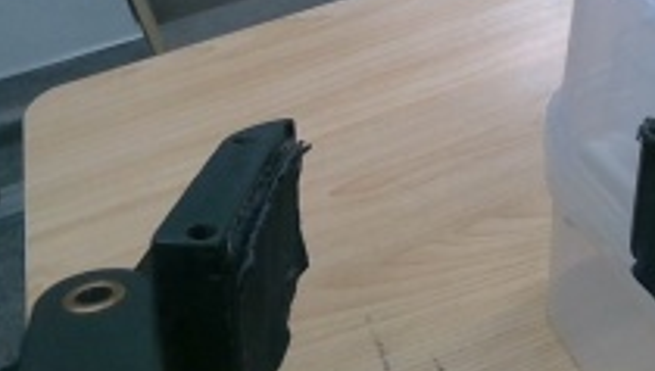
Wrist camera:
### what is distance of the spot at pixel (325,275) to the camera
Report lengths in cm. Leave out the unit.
33.7

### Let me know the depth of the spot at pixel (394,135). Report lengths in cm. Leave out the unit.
39.5

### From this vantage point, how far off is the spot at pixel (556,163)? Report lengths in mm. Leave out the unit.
231

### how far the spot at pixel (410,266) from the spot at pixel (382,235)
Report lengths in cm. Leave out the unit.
2.4

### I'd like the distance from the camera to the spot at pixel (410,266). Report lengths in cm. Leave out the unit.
33.2

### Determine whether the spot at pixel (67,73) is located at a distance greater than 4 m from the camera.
Nope

